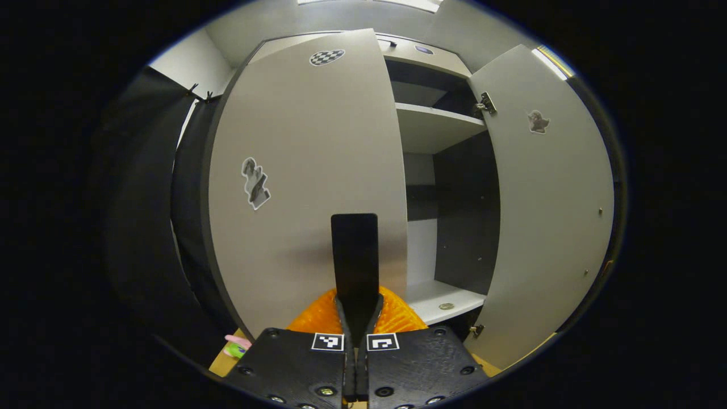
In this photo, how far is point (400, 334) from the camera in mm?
64

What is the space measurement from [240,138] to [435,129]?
340 millimetres

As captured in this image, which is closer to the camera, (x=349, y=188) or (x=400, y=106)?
(x=349, y=188)

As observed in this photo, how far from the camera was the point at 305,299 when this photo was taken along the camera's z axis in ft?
0.571

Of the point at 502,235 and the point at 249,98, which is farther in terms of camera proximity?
the point at 502,235

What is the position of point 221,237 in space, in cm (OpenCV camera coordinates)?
(-16.0, 3.9, 15.9)

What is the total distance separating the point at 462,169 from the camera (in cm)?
39.8

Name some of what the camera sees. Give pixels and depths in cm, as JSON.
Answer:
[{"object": "black bar handle", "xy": [354, 250], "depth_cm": 11.7}]

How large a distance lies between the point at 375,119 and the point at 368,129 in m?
0.019

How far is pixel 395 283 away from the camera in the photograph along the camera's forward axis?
0.189m

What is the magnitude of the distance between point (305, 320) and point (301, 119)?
0.700 feet

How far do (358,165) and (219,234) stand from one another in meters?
0.182

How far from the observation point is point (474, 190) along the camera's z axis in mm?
362

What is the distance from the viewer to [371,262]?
0.384ft

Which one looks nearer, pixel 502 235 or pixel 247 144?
pixel 247 144

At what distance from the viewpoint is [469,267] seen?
0.379 meters

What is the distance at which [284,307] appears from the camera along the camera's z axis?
6.69 inches

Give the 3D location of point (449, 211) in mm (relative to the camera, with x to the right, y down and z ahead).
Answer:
(248, 11, 474)
